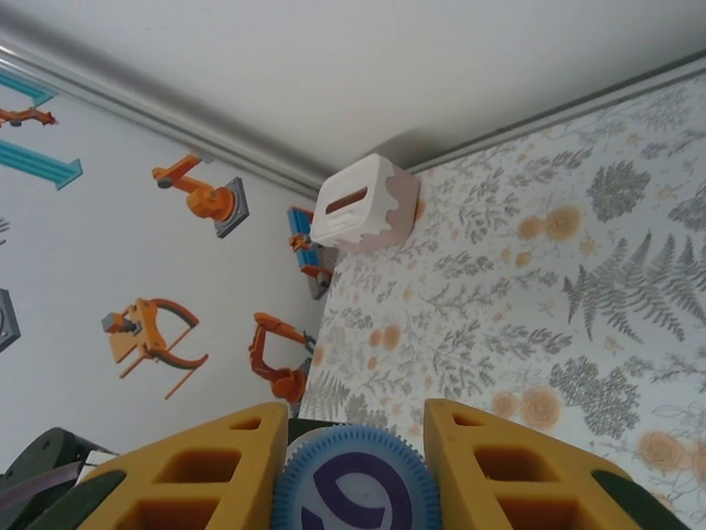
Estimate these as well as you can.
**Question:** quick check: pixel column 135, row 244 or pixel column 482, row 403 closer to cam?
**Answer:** Pixel column 482, row 403.

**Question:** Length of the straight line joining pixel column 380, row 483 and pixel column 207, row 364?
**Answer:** 0.791 m.

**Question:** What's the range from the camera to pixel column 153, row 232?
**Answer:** 0.770 m.

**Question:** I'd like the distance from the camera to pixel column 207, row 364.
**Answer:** 0.807 m.

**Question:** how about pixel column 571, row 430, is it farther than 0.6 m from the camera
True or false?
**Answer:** False.

